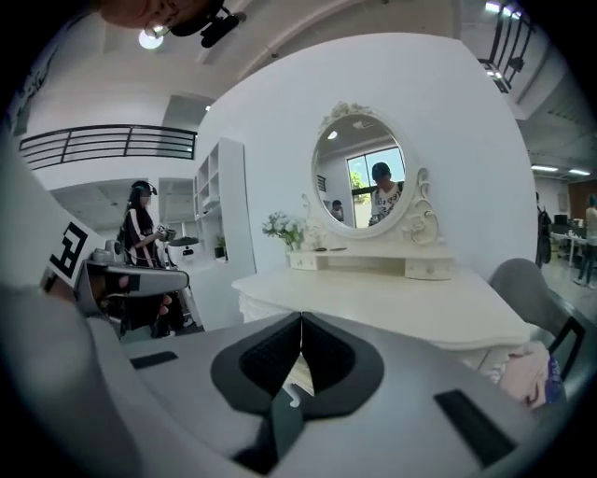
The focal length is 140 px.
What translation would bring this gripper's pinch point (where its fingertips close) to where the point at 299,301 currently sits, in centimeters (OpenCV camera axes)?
(0.5, 13.0, 29.7)

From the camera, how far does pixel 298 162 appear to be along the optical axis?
0.791 metres

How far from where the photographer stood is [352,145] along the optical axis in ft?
1.987

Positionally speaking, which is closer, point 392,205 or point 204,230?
point 392,205

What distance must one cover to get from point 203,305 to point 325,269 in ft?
3.132

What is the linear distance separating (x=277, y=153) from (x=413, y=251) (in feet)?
3.236

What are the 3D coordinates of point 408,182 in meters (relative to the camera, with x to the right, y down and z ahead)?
(0.438, -0.237, 0.466)

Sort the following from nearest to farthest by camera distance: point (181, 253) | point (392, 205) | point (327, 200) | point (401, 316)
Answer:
point (401, 316)
point (392, 205)
point (327, 200)
point (181, 253)

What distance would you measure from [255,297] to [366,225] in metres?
0.569

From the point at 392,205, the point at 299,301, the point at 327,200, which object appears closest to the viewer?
the point at 299,301

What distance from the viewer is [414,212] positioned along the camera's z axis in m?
0.469

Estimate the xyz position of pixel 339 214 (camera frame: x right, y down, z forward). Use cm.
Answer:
(19.9, -13.6, 70.4)

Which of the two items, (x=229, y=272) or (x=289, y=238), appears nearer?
(x=289, y=238)

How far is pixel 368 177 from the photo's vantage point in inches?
23.26

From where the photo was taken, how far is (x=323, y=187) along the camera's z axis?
0.738 meters

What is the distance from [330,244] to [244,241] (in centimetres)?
80.0

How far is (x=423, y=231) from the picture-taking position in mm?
455

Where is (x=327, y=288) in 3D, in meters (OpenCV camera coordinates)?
(0.095, 0.165, 0.470)

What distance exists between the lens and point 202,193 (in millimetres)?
1375

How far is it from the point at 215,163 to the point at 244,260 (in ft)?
3.254

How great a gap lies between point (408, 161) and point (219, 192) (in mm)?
1242

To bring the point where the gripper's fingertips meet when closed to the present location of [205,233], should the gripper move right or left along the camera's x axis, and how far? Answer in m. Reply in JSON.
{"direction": "left", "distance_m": 1.087}

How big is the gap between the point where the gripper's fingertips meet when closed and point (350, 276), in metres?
0.486

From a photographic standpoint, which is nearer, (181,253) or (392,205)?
(392,205)

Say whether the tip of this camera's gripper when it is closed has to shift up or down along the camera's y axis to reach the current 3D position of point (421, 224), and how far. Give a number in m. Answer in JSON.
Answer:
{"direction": "up", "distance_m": 0.117}

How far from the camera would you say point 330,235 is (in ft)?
2.345

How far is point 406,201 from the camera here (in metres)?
0.482
